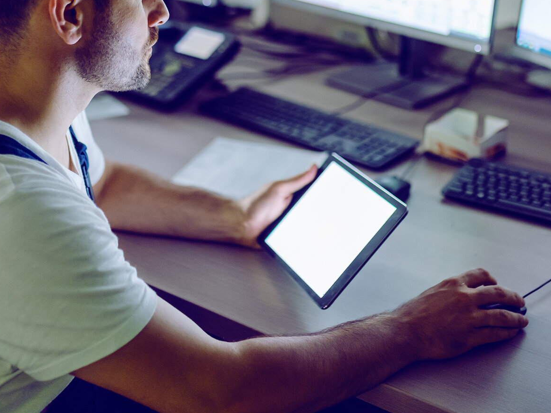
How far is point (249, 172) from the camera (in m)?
1.567
